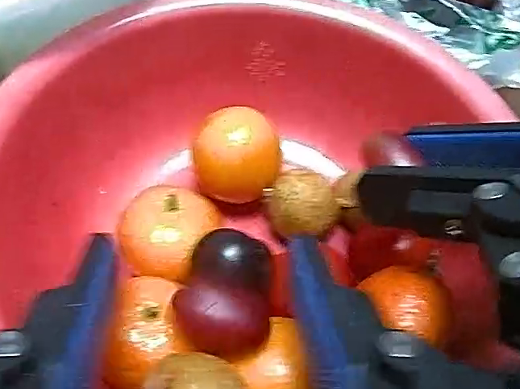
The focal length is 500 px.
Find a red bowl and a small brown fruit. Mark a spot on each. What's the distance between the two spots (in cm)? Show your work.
Red bowl: at (98, 117), depth: about 19.3 cm
Small brown fruit: at (300, 200), depth: about 17.6 cm
Difference in the image plane: about 8.2 cm
Depth difference = 19.3 - 17.6 = 1.7 cm
Total distance = sqrt(difference in the image plane^2 + depth difference^2) = sqrt(8.2^2 + 1.7^2) = 8.4 cm
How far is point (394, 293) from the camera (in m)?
0.127
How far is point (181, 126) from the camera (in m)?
0.214
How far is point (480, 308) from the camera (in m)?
0.130
